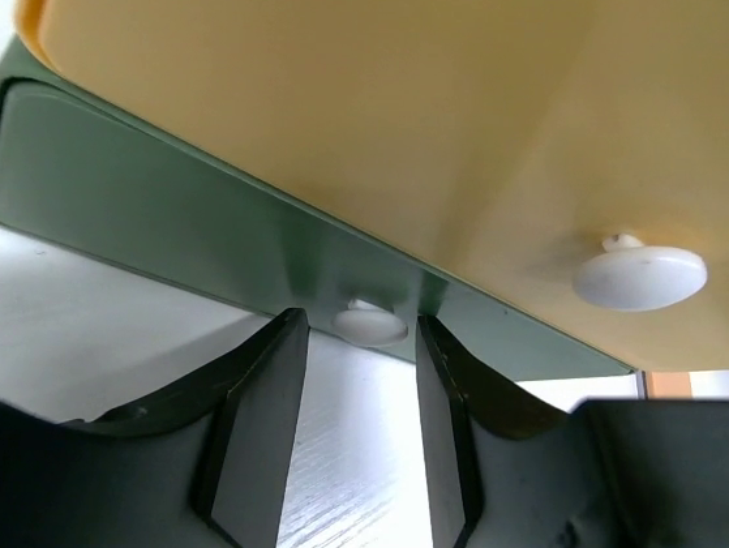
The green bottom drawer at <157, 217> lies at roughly 4.5 inches from the camera.
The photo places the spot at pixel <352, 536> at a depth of 6.8 inches.
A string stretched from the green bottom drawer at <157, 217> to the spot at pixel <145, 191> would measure 0.4 inches.
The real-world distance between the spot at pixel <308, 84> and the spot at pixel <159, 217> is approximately 2.3 inches.
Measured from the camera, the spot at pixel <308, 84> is 2.9 inches away.
